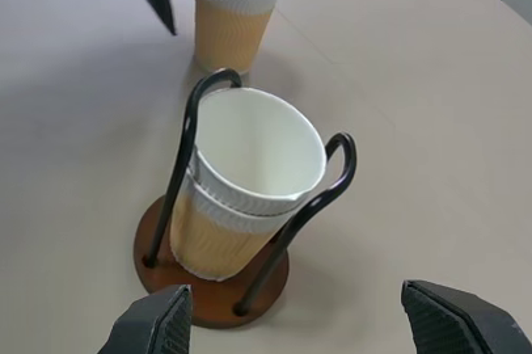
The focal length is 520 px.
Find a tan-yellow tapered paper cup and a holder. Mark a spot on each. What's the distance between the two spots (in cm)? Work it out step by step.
Tan-yellow tapered paper cup: pixel (232, 15), depth: about 40.8 cm
Holder: pixel (232, 303), depth: about 33.3 cm
Offset across the image: about 21.8 cm
Depth offset = 40.8 - 33.3 = 7.5 cm
Straight-line distance = sqrt(offset across the image^2 + depth offset^2) = sqrt(21.8^2 + 7.5^2) = 23.1 cm
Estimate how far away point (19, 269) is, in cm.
30.8
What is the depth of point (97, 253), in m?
0.327
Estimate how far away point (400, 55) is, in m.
0.567
